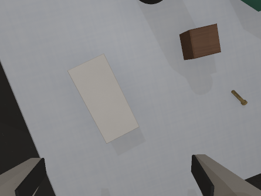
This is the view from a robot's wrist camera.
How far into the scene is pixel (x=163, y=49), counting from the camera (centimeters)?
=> Around 23.2 centimetres
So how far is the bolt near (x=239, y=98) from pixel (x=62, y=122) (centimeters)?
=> Around 23.8 centimetres
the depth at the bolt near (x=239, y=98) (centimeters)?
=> Around 25.2 centimetres
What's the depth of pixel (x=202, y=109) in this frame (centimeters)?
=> Around 25.3 centimetres
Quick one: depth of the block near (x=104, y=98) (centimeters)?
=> Around 19.4 centimetres
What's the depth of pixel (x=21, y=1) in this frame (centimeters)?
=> Around 20.0 centimetres
